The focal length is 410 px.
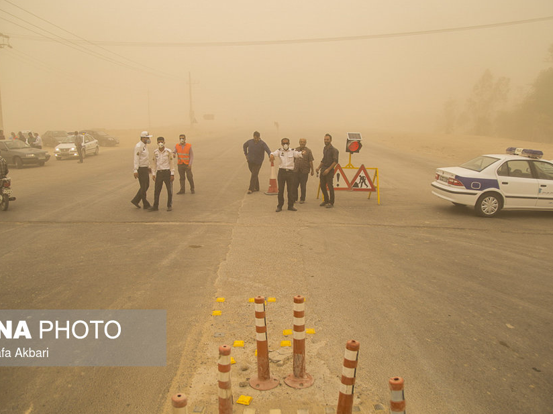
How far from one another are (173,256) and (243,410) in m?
4.33

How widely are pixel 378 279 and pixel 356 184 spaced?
20.3ft

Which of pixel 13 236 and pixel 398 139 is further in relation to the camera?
pixel 398 139

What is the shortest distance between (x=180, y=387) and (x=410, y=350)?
95.0 inches

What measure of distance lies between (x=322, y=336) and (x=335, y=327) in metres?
0.29

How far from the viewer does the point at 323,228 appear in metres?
9.47

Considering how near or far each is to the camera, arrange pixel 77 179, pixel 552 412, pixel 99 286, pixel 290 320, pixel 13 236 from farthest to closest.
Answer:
pixel 77 179, pixel 13 236, pixel 99 286, pixel 290 320, pixel 552 412

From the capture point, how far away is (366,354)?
4.32 meters

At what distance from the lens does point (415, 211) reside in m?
11.4

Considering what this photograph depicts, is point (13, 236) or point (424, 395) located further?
point (13, 236)

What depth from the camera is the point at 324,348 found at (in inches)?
174

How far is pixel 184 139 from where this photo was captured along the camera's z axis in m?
13.1

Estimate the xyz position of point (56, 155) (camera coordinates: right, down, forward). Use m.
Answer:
(-13.47, -3.15, 25.09)

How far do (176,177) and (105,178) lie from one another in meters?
2.83

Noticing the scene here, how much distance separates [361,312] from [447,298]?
1.40 metres

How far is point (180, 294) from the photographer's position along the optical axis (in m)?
5.74

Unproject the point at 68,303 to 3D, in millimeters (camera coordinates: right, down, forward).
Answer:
(-2739, 1278, 5387)

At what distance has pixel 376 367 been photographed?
13.5 feet

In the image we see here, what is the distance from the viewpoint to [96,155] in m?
27.6

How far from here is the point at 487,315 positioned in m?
5.30

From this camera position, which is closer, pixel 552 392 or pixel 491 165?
pixel 552 392

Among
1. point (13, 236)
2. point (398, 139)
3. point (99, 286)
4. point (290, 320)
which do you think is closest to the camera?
point (290, 320)

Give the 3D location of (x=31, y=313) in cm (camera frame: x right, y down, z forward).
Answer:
(-307, 133, 511)
